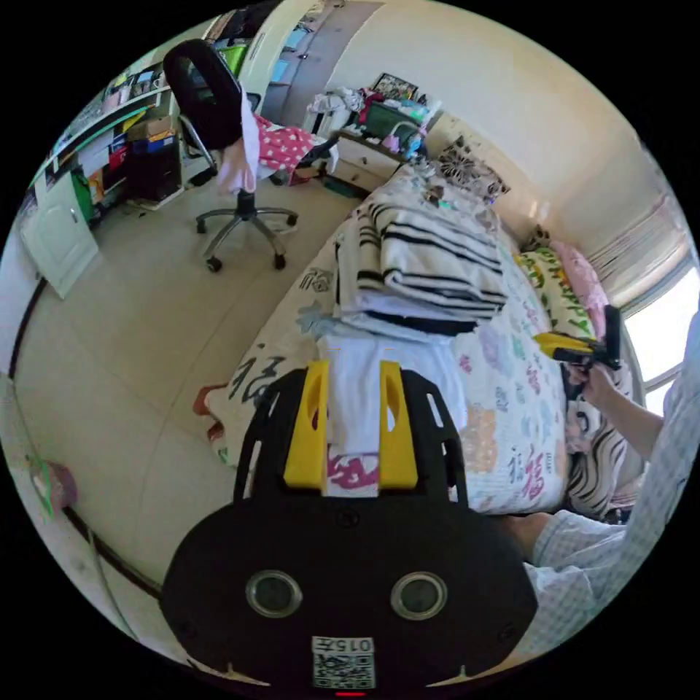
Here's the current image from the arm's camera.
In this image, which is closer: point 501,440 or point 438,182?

point 501,440

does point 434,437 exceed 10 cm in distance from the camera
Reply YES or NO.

NO

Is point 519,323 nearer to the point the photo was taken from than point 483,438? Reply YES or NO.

NO

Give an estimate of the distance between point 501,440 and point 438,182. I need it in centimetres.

134.9 cm

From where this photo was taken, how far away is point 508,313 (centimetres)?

61.3 cm

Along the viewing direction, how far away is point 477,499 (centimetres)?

32.0 cm

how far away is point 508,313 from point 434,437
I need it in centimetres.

78.2 cm

